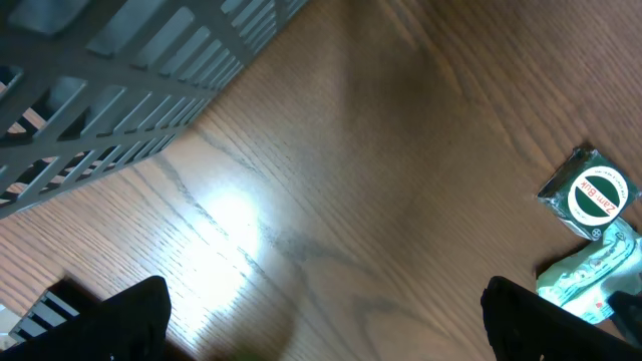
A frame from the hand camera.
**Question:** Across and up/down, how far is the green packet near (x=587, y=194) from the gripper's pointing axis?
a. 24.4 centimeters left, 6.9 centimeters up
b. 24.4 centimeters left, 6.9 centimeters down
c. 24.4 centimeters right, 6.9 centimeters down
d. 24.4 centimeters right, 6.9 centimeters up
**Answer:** c

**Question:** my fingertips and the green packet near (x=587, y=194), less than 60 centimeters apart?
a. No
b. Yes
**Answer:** b

